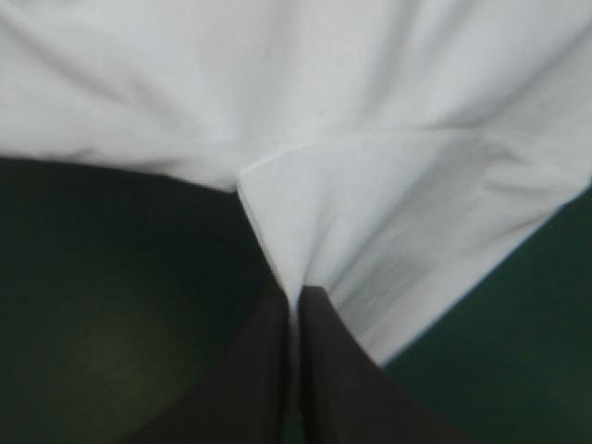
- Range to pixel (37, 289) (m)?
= 0.251
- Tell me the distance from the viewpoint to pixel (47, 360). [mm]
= 252
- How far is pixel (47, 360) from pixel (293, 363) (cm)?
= 19.8
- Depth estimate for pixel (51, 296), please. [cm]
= 25.1
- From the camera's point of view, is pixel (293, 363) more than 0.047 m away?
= yes
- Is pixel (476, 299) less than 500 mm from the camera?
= yes
